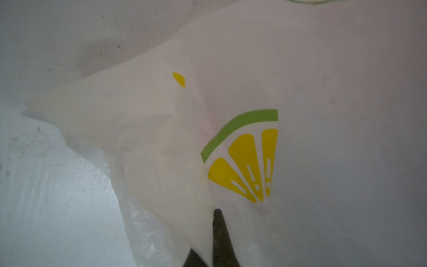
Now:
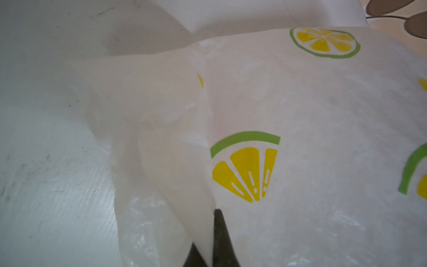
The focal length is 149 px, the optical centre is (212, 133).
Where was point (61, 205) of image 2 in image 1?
[64, 178]
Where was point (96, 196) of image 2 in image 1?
[98, 169]
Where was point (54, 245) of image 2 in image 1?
[65, 216]
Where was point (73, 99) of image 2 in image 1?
[52, 61]
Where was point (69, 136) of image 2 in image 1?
[57, 106]
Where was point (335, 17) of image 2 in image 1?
out of view
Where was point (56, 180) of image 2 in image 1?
[53, 153]
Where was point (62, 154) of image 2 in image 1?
[53, 125]
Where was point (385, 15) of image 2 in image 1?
out of view
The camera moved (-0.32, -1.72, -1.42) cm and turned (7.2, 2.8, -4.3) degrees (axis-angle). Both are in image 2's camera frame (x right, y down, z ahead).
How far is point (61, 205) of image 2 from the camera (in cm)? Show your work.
In image 1: (64, 178)
Lens distortion: small, but non-square pixels can throw off triangulation
Depth by eye ≈ 12.8 cm
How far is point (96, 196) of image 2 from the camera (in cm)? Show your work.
In image 1: (98, 169)
Lens distortion: small
Without the rotation = (98, 169) rotated by (-7.2, -2.8, 4.3) degrees = (78, 182)
Disparity in x = 78 - 96 = -18 px
Pixels from centre = 78 - 212 = -134 px
Depth = (focal length · move right - pixels from centre · move ahead) / disparity = (149 · (-0.32) - (-134) · (-1.42)) / (-18) = (-47.68 - 190.28) / (-18) = -237.96 / (-18) = 13.2 cm
